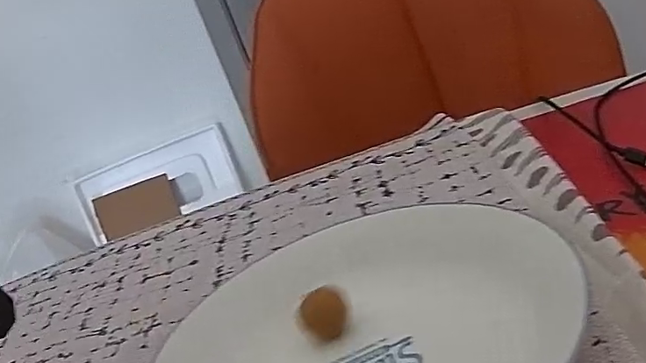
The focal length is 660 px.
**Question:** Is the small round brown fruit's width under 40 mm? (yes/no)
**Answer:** Yes.

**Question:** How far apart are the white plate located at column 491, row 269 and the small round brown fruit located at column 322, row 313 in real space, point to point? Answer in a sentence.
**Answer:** They're about 89 mm apart.

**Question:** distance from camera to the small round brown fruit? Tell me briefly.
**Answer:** About 335 mm from the camera.

